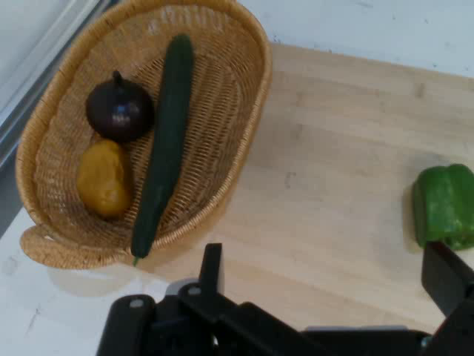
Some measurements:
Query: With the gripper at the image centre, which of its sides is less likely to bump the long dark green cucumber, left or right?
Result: right
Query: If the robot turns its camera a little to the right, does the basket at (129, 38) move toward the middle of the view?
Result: no
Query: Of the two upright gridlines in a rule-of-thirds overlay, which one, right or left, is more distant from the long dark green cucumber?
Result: right
